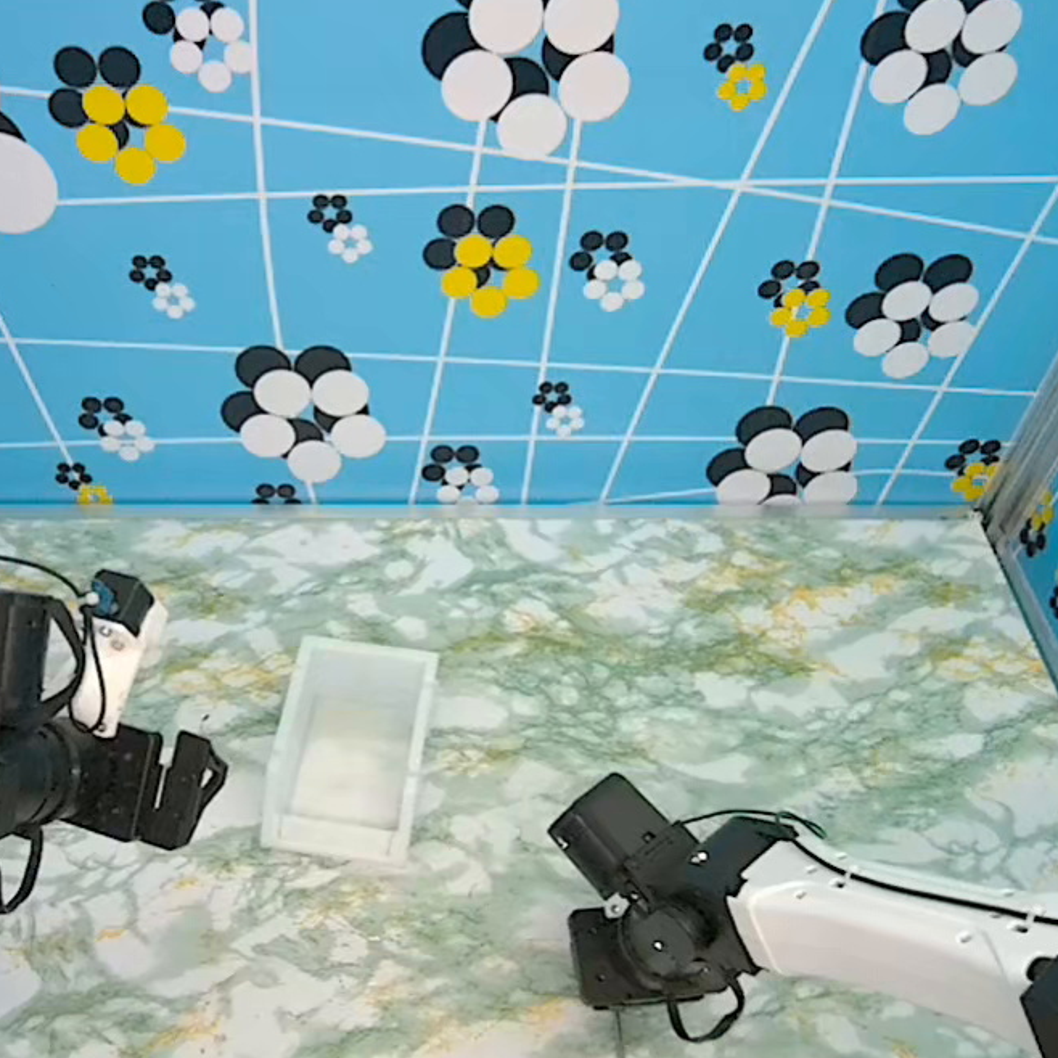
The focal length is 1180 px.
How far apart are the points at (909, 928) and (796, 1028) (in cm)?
38.1
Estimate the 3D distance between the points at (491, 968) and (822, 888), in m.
0.370
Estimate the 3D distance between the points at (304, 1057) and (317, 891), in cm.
13.4
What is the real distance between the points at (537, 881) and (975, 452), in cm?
66.2
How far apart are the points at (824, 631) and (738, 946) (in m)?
0.568
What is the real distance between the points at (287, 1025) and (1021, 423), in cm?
91.1
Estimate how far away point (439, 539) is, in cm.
120.9
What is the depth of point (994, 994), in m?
0.512
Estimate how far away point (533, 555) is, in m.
1.195
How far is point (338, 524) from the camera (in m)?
1.222
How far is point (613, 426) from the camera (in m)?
1.190
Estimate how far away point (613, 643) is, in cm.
111.7
